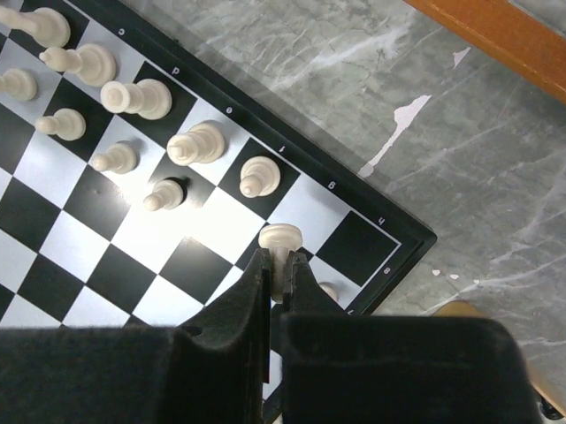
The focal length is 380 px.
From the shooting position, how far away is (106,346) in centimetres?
3.3

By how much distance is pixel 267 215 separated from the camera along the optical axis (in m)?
0.203

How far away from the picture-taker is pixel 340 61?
0.194m

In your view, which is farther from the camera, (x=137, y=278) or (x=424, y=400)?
(x=137, y=278)

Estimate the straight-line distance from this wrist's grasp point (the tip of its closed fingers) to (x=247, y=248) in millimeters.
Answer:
63

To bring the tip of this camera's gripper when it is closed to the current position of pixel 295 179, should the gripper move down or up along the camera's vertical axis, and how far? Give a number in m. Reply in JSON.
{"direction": "up", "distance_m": 0.034}

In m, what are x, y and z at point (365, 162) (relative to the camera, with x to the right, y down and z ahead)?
(0.045, -0.027, 0.207)

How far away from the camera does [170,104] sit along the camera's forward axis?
0.625ft

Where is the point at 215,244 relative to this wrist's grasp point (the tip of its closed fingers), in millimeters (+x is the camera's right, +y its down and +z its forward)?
(-37, 0, 61)

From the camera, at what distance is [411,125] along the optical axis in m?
0.199

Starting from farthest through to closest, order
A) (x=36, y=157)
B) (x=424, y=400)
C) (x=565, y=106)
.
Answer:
(x=36, y=157) > (x=565, y=106) > (x=424, y=400)

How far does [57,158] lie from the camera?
20.8 centimetres

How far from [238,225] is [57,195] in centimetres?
10.1

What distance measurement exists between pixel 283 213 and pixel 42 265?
5.71 inches

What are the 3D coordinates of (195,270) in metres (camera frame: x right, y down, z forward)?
(-0.049, 0.033, 0.217)

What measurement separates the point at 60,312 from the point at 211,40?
0.592 feet

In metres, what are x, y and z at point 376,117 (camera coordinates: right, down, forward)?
(0.049, -0.050, 0.200)

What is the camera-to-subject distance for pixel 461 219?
0.209 m

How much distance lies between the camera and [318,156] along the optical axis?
19.3cm

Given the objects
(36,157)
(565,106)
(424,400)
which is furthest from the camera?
(36,157)

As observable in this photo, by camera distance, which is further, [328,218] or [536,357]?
[536,357]

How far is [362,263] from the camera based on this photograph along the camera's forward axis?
0.204 metres

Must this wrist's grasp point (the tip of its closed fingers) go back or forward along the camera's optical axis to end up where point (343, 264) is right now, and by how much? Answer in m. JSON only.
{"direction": "forward", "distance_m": 0.056}

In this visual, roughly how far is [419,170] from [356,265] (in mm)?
62

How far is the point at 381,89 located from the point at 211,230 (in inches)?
4.58

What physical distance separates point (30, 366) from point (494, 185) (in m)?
0.218
